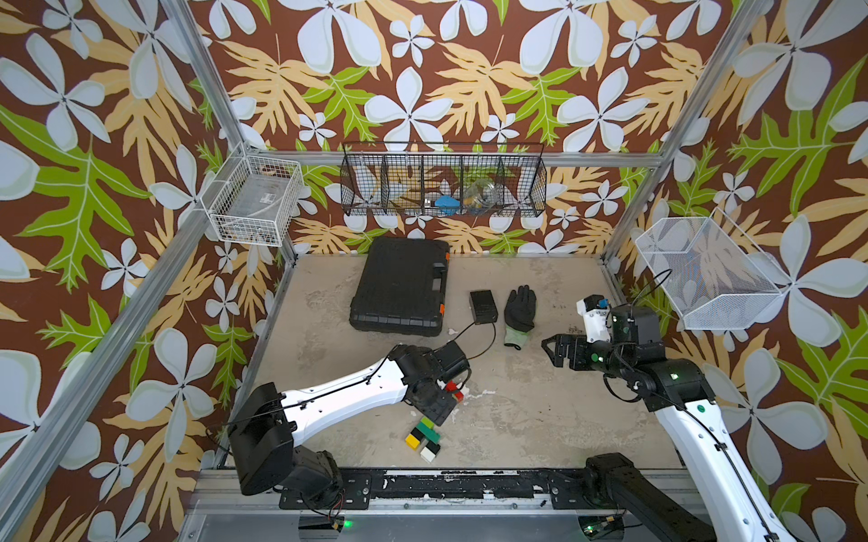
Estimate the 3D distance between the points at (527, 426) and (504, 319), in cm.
31.5
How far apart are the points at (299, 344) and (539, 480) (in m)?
0.746
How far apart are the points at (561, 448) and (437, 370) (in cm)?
45.5
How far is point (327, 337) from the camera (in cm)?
102.1
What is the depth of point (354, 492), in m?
0.750
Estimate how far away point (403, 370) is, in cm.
53.6
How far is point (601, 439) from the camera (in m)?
0.831
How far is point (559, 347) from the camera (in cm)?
64.0
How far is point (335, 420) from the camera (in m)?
0.468
